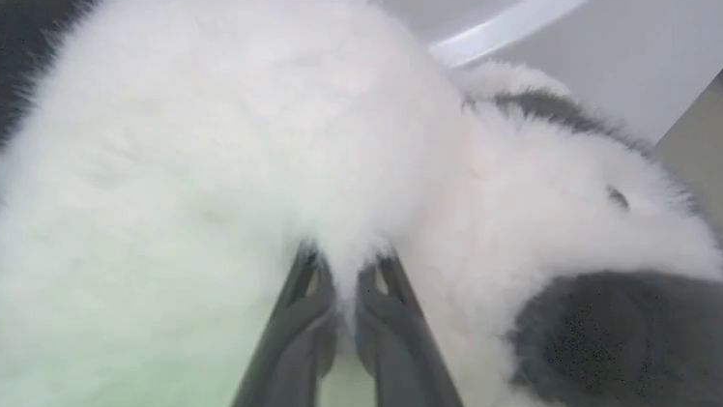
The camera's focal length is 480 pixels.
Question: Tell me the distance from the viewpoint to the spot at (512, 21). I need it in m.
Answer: About 0.287 m.

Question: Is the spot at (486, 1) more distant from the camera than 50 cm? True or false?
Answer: false

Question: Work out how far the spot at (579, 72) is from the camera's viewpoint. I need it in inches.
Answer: About 12.2 in.

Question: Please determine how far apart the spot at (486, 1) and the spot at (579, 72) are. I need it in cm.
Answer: About 8.2 cm, straight-line.

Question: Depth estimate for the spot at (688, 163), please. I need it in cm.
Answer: The spot at (688, 163) sits about 58.7 cm away.

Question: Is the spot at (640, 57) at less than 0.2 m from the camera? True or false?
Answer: false

